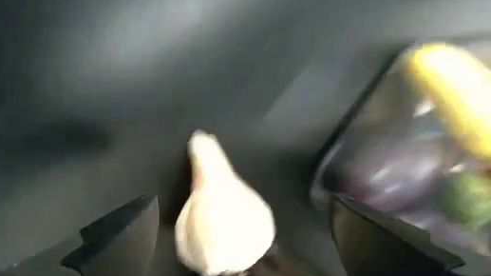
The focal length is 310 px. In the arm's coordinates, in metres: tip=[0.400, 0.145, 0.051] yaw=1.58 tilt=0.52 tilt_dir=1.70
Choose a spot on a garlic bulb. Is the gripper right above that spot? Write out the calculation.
Garlic bulb: pixel (224, 225)
Where the gripper would land: (194, 172)
Error right in the picture ~ 0.008 m
Error up in the picture ~ -0.023 m
Picture right, in the arm's axes = (cos(yaw), sin(yaw)) = (cos(1.58), sin(1.58)) = (-0.009, 1.000)
Picture up, in the arm's axes = (-sin(yaw), cos(yaw)) = (-1.000, -0.009)
Move = error right * picture right + error up * picture up = 0.008 * (-0.009, 1.000) + (-0.023) * (-1.000, -0.009) = (0.023, 0.008) m
Goal = tip + move = (0.400, 0.145) + (0.023, 0.008) = (0.423, 0.153) m
Length of the move = sqrt(0.023**2 + 0.008**2) = 0.024 m
Lined up (within 0.02 m)? 0.024 >= 0.02, so no
